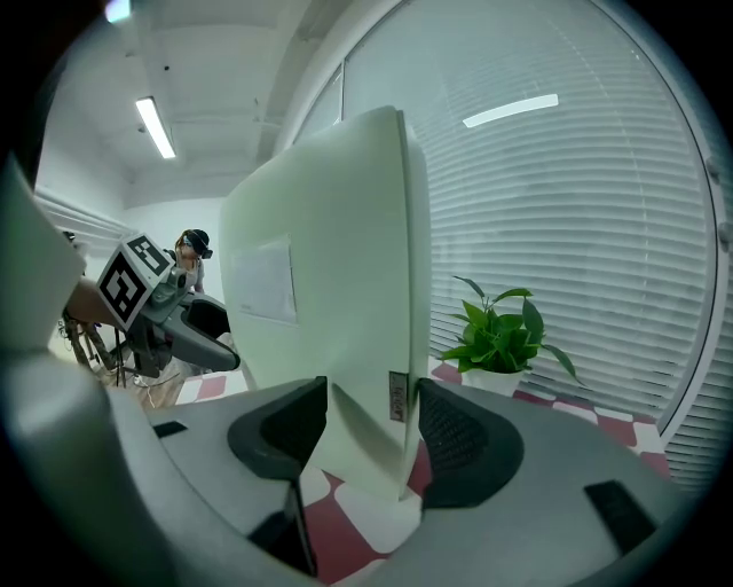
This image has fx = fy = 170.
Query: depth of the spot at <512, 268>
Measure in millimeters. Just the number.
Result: 295
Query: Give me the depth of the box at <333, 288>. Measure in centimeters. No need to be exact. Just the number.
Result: 11
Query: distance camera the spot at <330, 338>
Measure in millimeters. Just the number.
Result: 110
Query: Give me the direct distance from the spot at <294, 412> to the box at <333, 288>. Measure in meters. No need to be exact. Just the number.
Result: 0.07
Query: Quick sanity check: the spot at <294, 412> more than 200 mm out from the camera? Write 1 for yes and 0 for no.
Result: 0
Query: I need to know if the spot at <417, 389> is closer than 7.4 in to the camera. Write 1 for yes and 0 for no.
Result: 1
